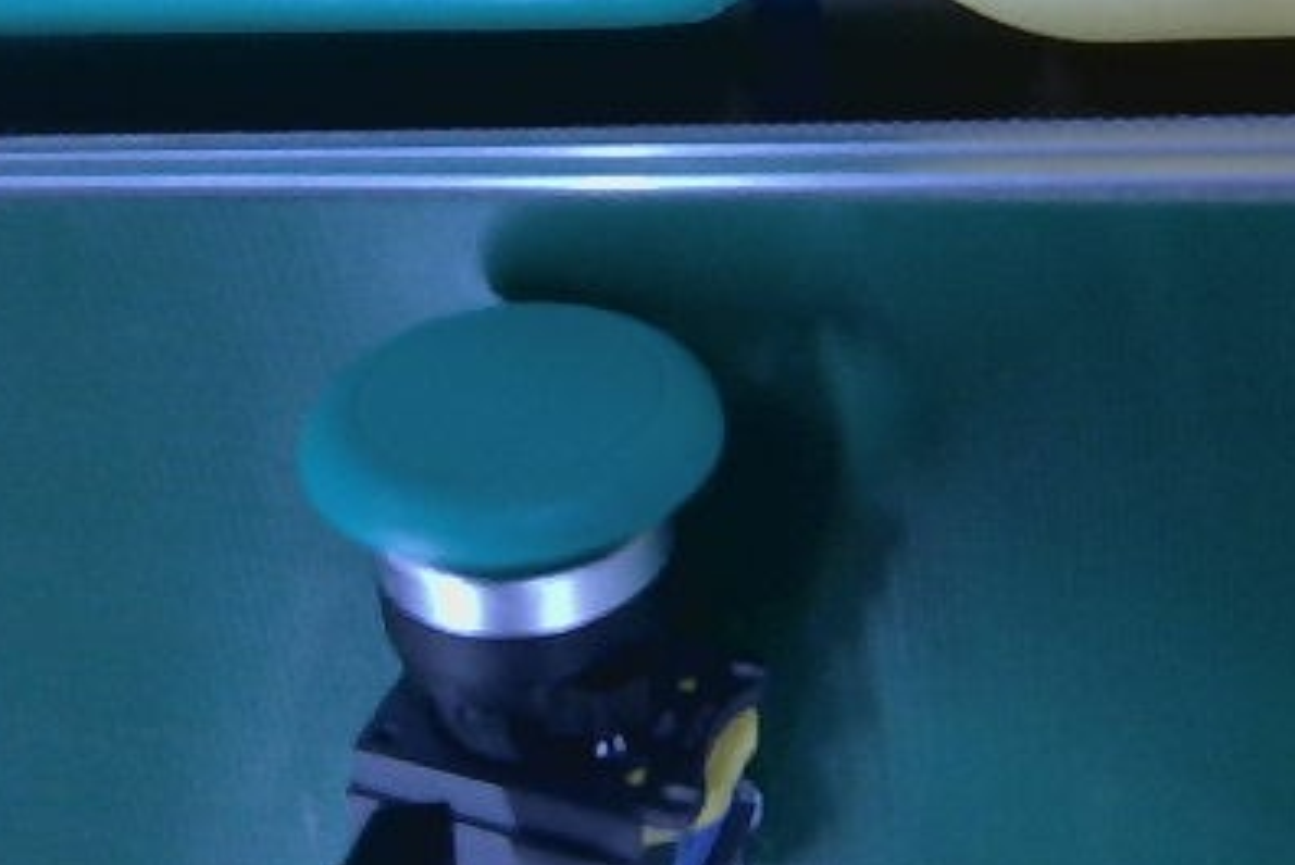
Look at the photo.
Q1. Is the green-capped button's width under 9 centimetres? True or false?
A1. True.

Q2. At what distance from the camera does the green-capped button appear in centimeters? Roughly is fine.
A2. The range from the camera to the green-capped button is 14 centimetres.

